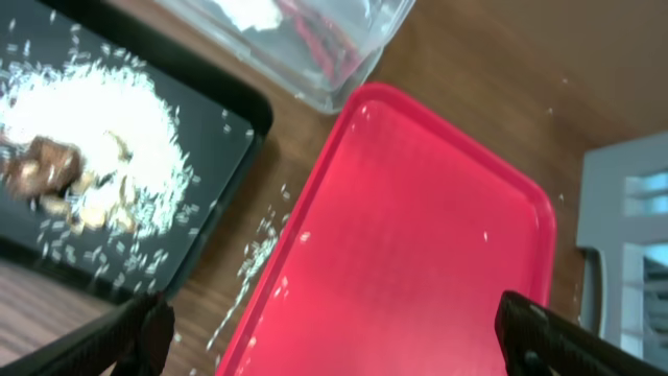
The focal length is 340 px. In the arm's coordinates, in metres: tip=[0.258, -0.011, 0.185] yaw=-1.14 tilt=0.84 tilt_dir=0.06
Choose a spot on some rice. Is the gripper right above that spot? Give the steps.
Rice: at (95, 117)
Spot straight below the gripper: (240, 301)
Gap right in the image ~ -0.125 m
Gap up in the image ~ 0.136 m
Image right, in the arm's axes = (cos(yaw), sin(yaw)) = (cos(-1.14), sin(-1.14)) = (0.418, -0.909)
Image up, in the arm's axes = (-sin(yaw), cos(yaw)) = (0.909, 0.418)
Move = gap right * image right + gap up * image up = -0.125 * (0.418, -0.909) + 0.136 * (0.909, 0.418) = (0.071, 0.170) m
Goal = tip + move = (0.258, -0.011) + (0.071, 0.170) = (0.329, 0.159) m
Distance to move = sqrt(0.071**2 + 0.170**2) = 0.184 m
Lined up (within 0.02 m)? 0.184 >= 0.02, so no
